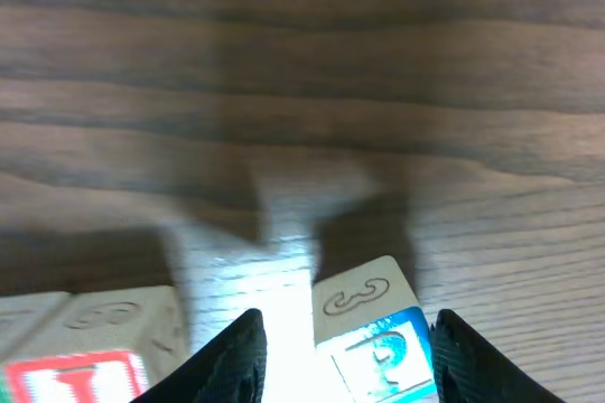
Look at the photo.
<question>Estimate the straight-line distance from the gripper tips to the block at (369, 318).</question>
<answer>approx 0.3 inches</answer>
